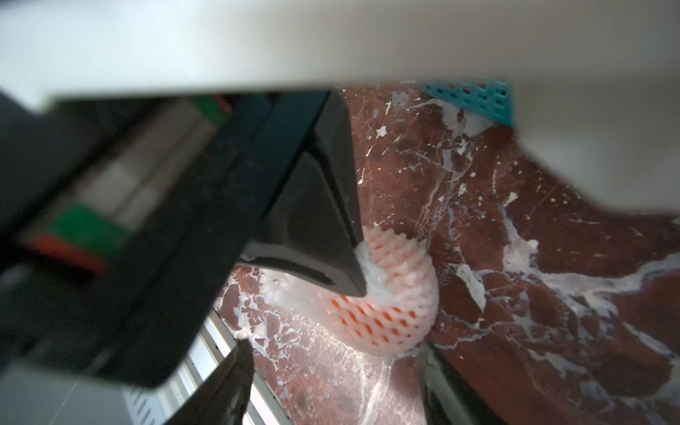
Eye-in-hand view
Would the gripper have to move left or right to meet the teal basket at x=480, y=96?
right
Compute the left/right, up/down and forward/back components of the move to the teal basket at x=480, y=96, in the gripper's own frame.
Right by 9.3 cm / up by 8.2 cm / forward by 10.6 cm
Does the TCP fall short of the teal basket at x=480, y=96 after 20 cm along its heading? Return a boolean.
False
